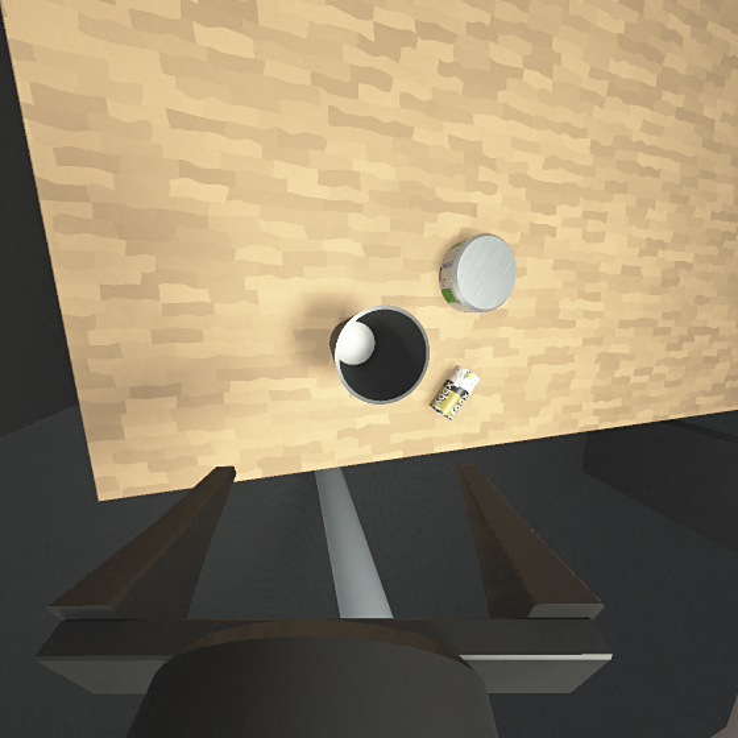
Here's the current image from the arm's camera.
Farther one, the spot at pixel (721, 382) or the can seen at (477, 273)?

The spot at pixel (721, 382)

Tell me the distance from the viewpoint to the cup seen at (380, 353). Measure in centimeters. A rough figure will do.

About 30 centimeters

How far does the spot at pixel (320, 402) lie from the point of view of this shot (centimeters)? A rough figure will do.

About 31 centimeters

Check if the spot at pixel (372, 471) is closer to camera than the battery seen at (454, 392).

Nope

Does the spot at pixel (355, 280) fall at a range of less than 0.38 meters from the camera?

Yep

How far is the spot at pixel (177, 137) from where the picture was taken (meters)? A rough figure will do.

About 0.24 meters

